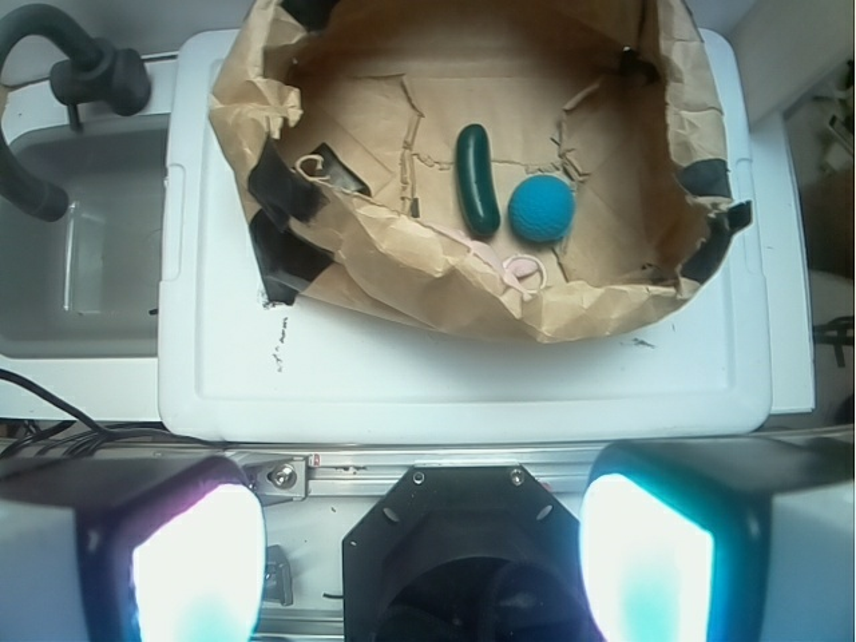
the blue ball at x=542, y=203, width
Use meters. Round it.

That'd be about 0.04 m.

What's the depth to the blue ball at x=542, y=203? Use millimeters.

It's roughly 275 mm from the lens.

